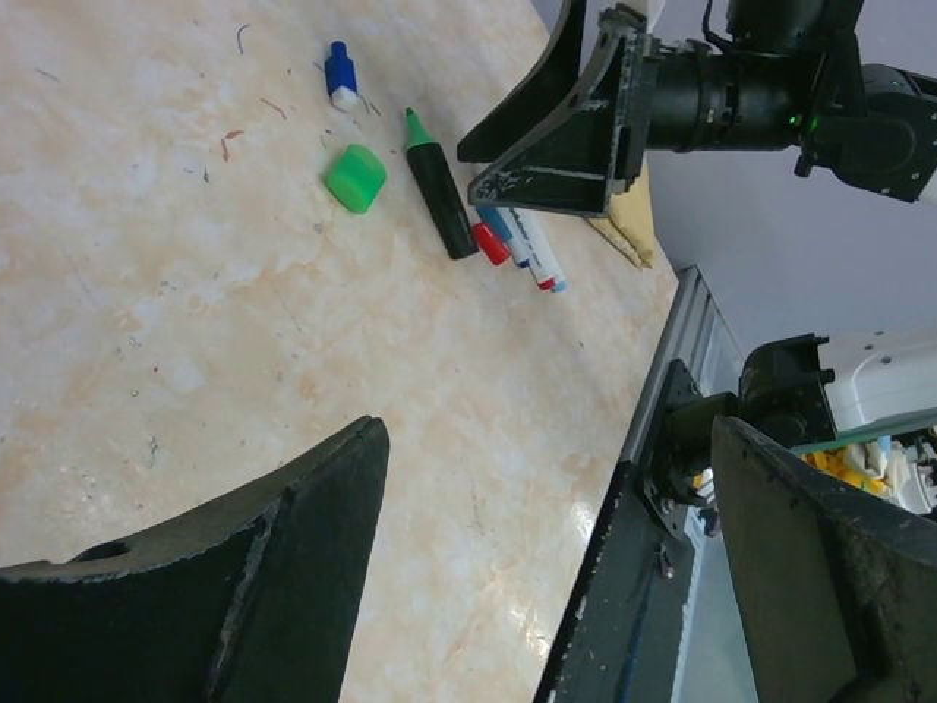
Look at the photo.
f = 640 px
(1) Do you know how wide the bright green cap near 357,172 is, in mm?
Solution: about 26 millimetres
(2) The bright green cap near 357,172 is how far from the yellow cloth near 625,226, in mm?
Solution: about 332 millimetres
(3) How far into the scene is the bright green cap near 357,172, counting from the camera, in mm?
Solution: about 335 millimetres
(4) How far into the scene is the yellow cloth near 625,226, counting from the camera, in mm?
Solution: about 616 millimetres
